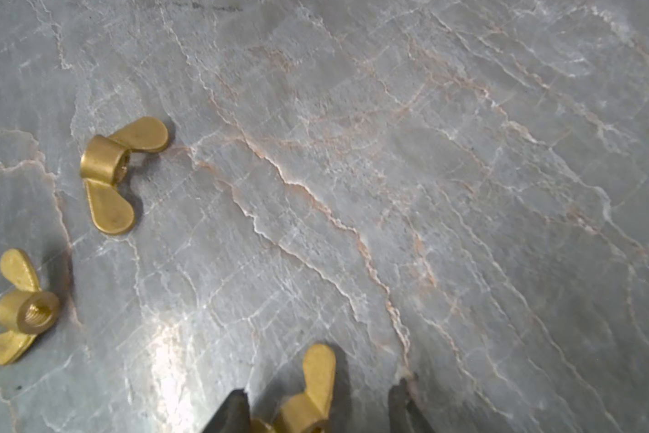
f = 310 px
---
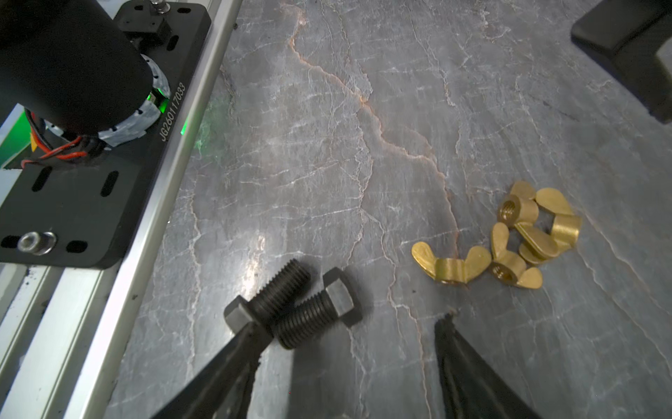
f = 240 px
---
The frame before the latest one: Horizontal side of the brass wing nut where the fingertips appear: right
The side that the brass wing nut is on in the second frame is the right.
